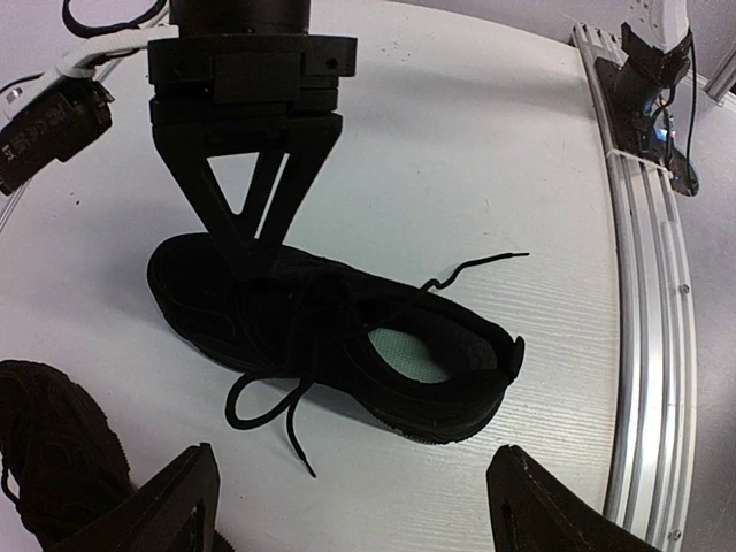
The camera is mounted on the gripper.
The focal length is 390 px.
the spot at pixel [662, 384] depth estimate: 274 mm
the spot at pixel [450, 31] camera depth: 494 mm
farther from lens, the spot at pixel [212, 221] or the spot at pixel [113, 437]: the spot at pixel [113, 437]
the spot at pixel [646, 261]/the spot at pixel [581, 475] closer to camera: the spot at pixel [581, 475]
